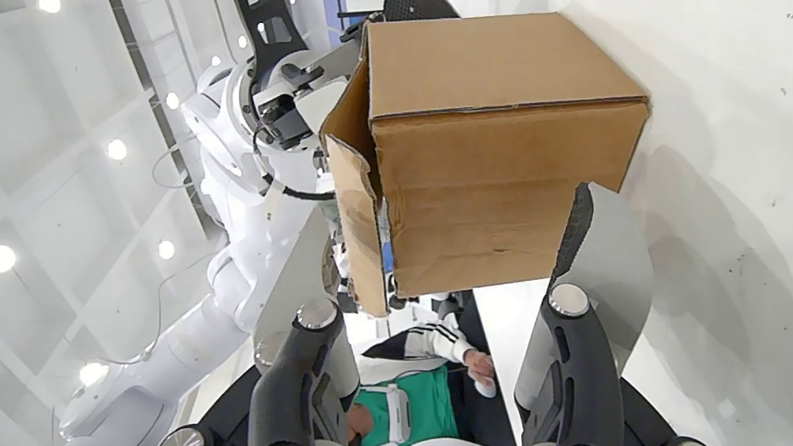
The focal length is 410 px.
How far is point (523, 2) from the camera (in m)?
0.214
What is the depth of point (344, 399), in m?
0.092
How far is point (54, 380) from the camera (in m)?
3.143
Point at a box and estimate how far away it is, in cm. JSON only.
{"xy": [475, 127], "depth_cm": 11.2}
